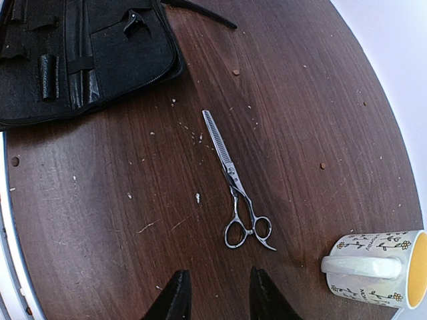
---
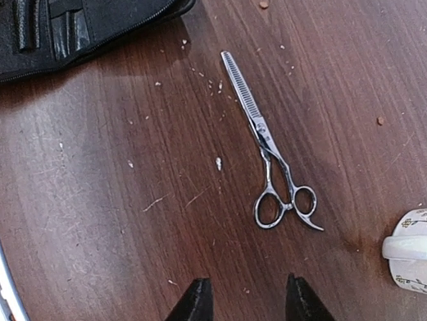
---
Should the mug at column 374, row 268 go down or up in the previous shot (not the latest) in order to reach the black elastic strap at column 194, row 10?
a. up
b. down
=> a
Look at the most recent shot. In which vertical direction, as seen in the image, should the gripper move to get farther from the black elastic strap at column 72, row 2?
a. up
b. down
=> b
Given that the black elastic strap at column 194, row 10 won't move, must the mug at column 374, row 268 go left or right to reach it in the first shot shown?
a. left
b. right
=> a
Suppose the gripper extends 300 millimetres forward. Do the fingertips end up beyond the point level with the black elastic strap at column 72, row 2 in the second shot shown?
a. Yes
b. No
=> a
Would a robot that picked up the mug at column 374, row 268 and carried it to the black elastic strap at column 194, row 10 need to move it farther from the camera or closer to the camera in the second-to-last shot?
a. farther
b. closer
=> a
